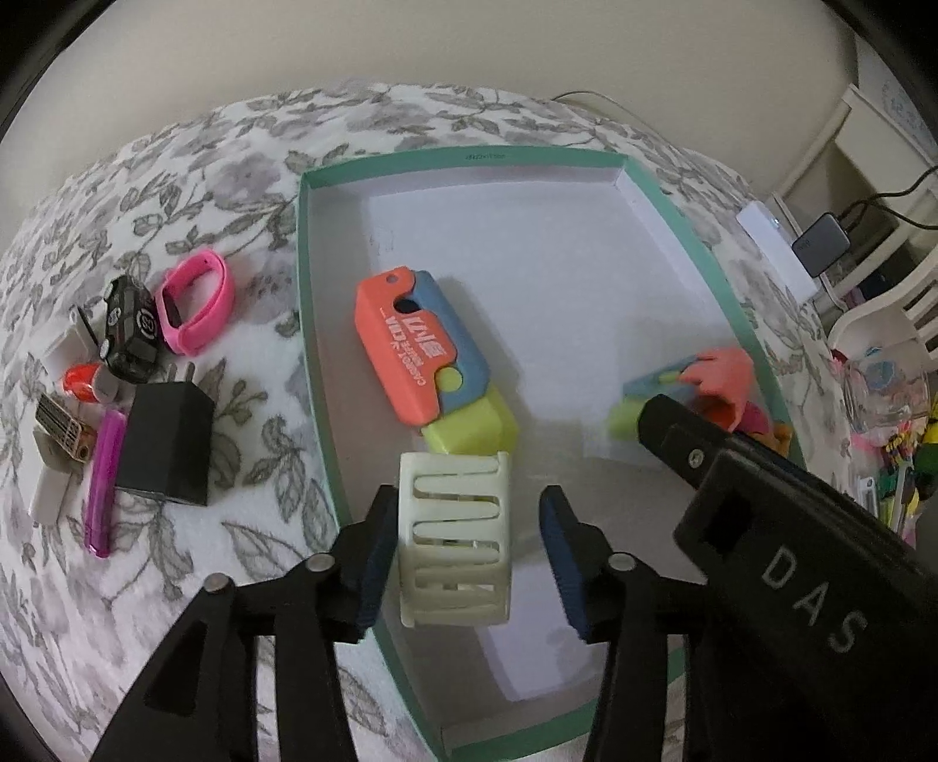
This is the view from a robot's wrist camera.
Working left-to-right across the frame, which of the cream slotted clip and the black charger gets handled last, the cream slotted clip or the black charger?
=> the cream slotted clip
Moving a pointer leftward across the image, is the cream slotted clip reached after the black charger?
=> no
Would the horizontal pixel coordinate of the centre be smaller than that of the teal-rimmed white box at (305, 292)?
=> no
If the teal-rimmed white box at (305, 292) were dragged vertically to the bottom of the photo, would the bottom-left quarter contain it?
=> yes
